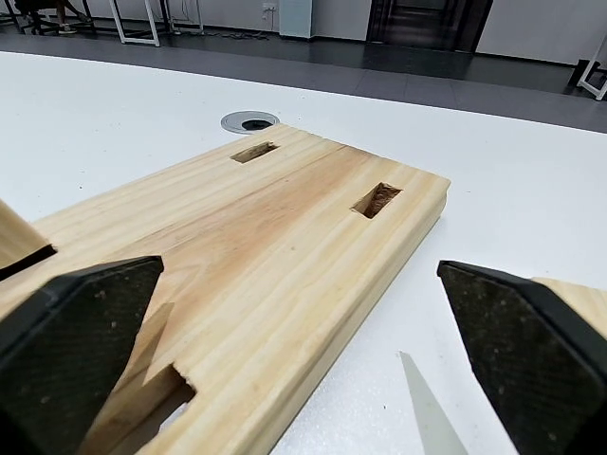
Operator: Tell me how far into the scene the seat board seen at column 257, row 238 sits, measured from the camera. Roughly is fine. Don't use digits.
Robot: five inches
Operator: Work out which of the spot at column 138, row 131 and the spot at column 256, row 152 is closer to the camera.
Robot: the spot at column 256, row 152
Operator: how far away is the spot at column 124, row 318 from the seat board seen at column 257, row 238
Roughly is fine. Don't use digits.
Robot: three inches
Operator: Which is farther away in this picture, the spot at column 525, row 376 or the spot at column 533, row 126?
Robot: the spot at column 533, row 126
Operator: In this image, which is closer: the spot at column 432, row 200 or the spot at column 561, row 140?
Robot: the spot at column 432, row 200
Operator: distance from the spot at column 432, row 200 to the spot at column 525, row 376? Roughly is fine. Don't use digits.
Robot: five inches
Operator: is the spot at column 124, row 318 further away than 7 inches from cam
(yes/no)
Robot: no
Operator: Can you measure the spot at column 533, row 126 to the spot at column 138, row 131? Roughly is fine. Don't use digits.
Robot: sixteen inches
